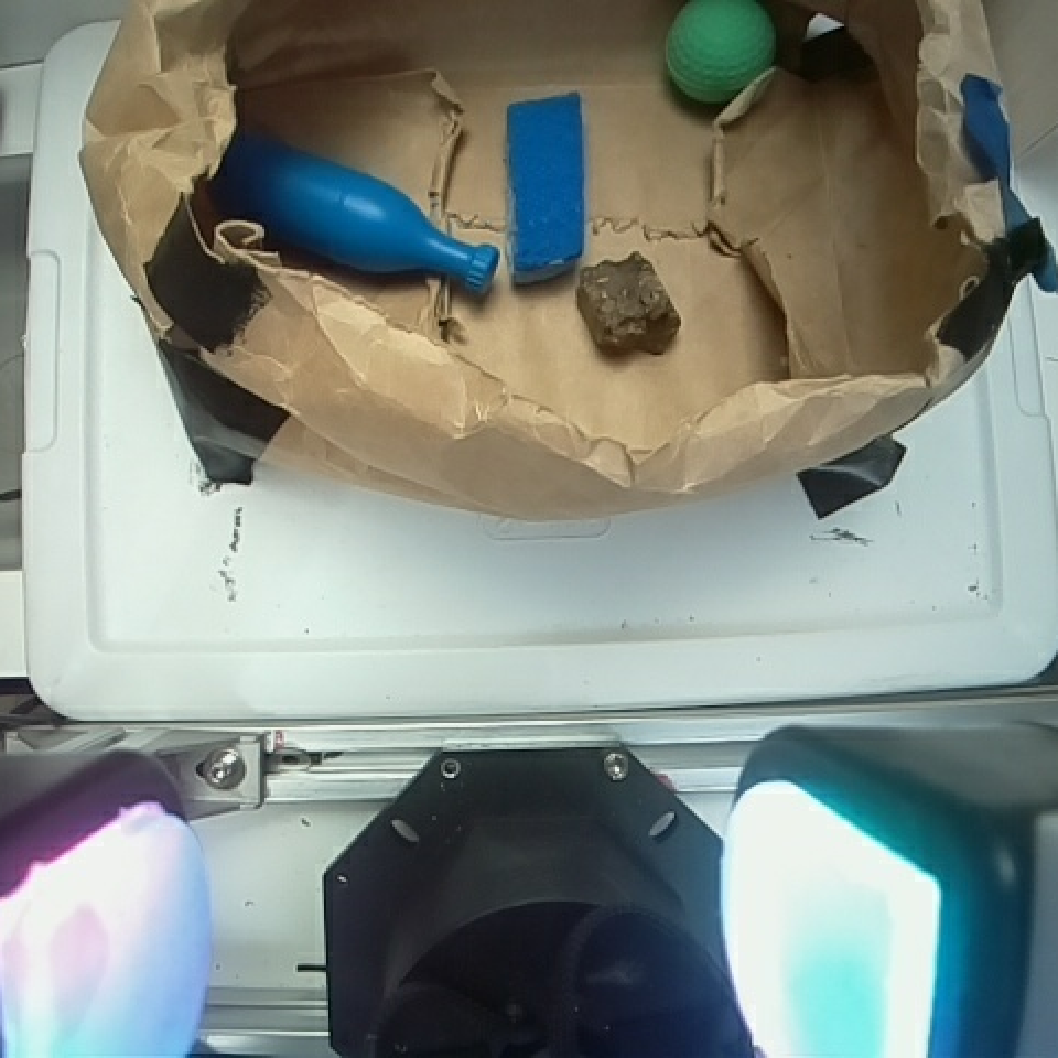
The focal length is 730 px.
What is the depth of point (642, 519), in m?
0.27
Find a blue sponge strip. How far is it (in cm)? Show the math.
Pixel: (545, 157)
Edge pixels: (510, 188), (585, 188)
Span in the image = 585 - 510 = 75 px
Real span: about 2.8 cm
Distance from the camera = focal length * real span / span in the image = 730 * 2.8 / 75 = 27.3 cm
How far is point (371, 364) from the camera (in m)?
0.17
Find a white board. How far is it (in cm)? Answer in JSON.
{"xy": [541, 607], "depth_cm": 27.2}
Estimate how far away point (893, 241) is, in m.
0.26
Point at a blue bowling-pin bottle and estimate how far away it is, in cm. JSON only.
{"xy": [344, 212], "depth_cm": 25.9}
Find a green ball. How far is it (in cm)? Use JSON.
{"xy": [724, 49], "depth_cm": 25.5}
